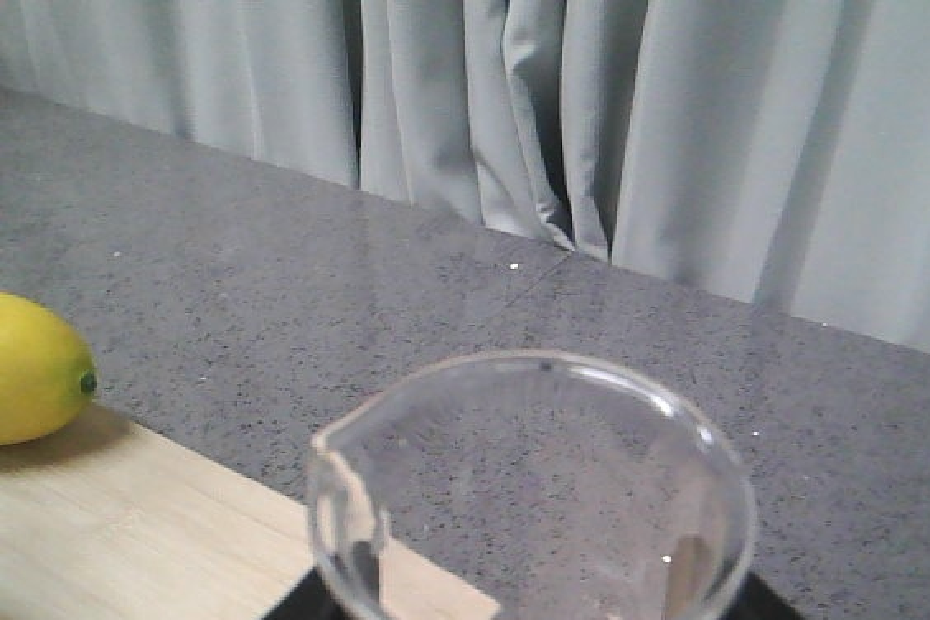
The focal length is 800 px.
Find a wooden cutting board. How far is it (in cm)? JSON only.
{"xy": [144, 553], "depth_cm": 30.5}
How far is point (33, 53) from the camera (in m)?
0.779
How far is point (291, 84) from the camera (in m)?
0.655
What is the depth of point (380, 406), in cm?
10.2
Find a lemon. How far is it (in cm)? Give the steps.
Location: (45, 361)
Opposite edges: (48, 310), (48, 432)
Size in pixels = 432 - 310 = 122 px
Real size ~ 5.0 cm
Depth = focal length * real size / size in pixels = 800 * 5.0 / 122 = 32.8 cm
